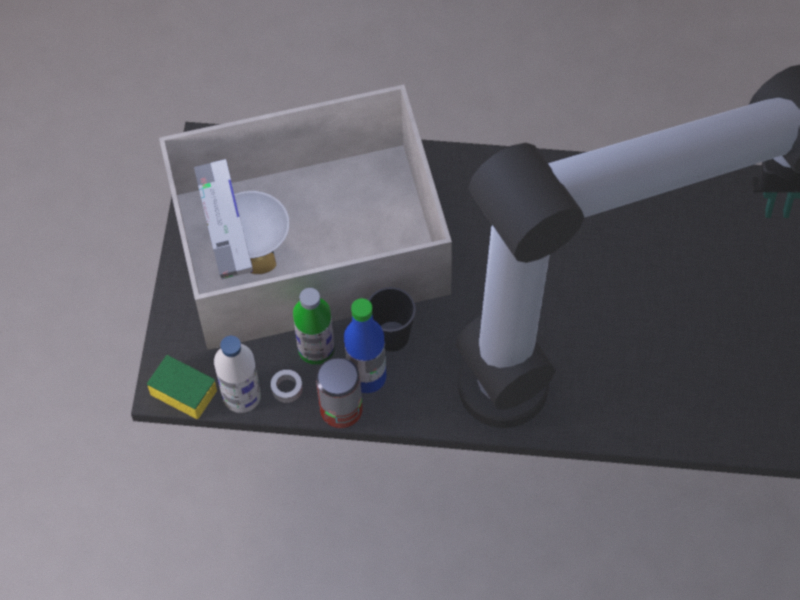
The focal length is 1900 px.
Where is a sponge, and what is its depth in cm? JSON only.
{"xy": [182, 386], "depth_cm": 294.6}
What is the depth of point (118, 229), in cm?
392.2
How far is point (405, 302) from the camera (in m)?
2.974
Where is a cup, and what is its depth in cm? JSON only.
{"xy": [393, 316], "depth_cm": 302.1}
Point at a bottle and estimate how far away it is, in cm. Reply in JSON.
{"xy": [313, 328], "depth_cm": 289.7}
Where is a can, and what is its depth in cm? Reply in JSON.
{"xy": [339, 392], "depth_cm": 284.6}
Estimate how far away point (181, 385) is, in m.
2.947
